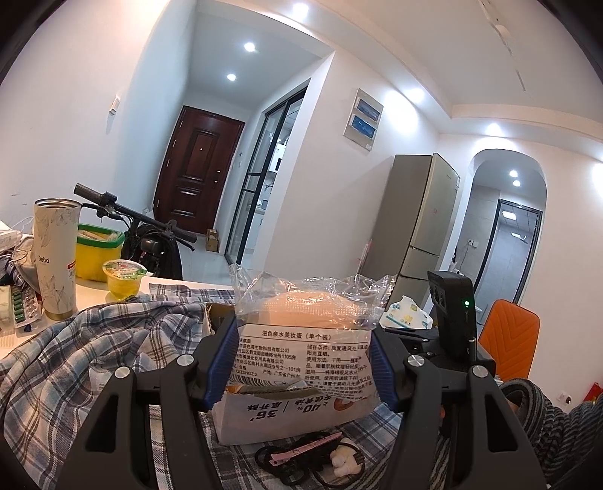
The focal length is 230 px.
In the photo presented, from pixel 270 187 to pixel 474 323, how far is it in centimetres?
257.2

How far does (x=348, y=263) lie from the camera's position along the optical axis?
2.050 meters

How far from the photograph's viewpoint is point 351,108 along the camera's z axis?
160.3cm

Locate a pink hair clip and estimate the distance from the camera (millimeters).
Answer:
(301,446), 179 millimeters

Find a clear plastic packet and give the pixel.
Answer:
[301,320]

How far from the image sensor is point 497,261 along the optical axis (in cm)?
258.8

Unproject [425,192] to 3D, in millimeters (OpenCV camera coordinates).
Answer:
(999, -504, 1619)

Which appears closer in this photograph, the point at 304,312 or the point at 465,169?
the point at 304,312

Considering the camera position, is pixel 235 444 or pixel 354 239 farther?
pixel 354 239

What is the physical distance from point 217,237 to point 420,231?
2933 mm

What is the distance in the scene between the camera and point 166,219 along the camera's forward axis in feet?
11.507

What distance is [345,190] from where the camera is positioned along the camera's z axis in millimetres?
1817

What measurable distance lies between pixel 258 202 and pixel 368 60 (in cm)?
193.9

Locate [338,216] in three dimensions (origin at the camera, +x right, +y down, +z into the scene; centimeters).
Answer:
(30.7, -31.0, 186.0)

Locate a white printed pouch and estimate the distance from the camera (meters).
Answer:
(301, 355), 0.088 meters

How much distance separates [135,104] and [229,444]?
1.815m

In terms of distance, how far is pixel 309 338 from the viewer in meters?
0.089

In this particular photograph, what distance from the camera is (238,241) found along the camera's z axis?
2796mm

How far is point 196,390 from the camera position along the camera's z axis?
0.198 ft

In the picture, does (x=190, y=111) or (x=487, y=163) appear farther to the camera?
(x=190, y=111)
